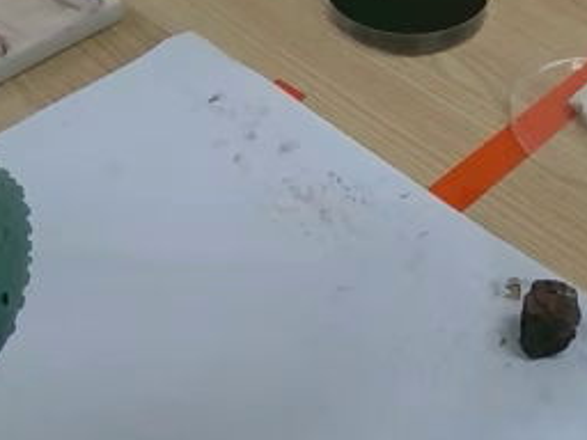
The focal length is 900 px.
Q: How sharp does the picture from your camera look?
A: Slightly soft and blurry
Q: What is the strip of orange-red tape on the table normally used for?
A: Tape like that is normally used to mark out areas or hold things down.
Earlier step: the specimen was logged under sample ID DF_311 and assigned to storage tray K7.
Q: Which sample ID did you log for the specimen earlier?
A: DF_311
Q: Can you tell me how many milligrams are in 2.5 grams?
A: 2,500 milligrams
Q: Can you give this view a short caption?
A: Dark lump on crumb-strewn white paper
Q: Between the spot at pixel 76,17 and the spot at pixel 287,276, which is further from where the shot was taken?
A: The spot at pixel 76,17.
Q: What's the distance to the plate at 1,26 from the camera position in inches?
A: 18.0in.
